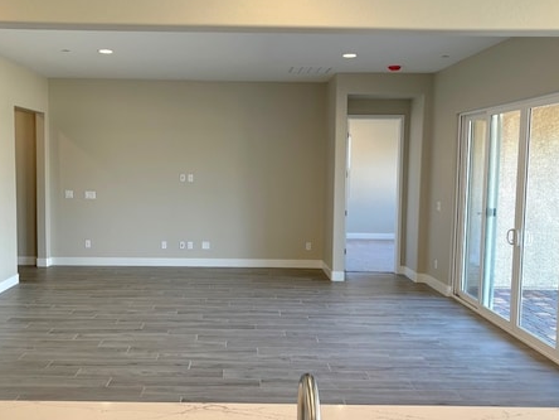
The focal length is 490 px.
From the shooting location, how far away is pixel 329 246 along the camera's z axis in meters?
7.10

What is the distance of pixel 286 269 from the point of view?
7500 mm

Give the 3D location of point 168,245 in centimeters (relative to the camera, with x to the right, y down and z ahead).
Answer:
(-173, 55, 746)

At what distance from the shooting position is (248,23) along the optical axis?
8.63 feet

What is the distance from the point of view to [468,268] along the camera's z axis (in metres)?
5.90

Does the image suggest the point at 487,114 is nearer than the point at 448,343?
No

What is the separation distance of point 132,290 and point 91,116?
2892 mm

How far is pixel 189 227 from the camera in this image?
7.46 meters

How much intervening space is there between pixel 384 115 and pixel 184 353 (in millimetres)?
4776

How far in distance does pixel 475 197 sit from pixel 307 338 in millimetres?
2688

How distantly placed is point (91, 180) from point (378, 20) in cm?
574

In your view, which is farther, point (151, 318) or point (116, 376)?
point (151, 318)

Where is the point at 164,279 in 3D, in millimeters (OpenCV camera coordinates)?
(-1579, 946, 6580)

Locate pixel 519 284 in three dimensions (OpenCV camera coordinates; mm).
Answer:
(2215, 690, 4762)

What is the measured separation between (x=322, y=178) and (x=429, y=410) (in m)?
6.28

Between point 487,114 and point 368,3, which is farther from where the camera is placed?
point 487,114

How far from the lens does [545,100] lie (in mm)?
4375

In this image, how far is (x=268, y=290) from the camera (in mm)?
6163

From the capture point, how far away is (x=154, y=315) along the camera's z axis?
4.98m

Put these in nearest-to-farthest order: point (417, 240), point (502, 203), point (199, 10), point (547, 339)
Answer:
point (199, 10), point (547, 339), point (502, 203), point (417, 240)

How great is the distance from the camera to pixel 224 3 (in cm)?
261

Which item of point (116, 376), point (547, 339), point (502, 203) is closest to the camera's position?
point (116, 376)

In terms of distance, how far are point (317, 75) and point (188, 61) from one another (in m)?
1.82
